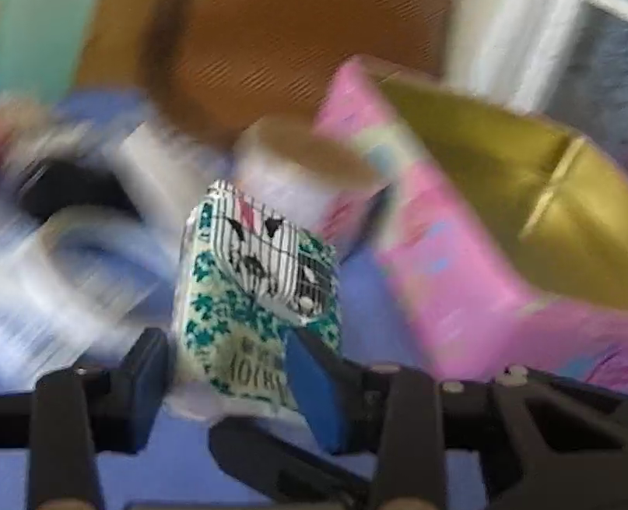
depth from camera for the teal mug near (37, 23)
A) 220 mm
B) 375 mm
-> B)
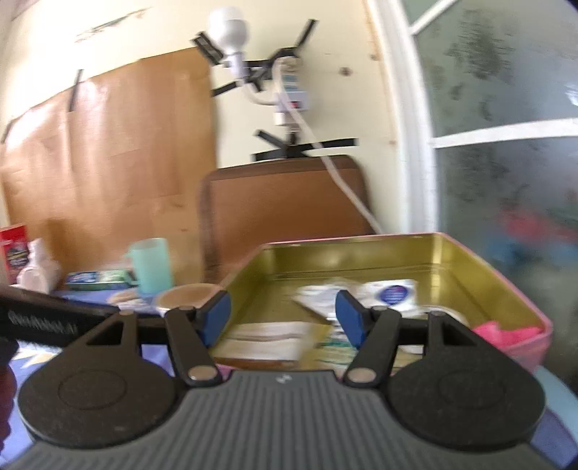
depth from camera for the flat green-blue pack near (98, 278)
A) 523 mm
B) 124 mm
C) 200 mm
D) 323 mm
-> A)
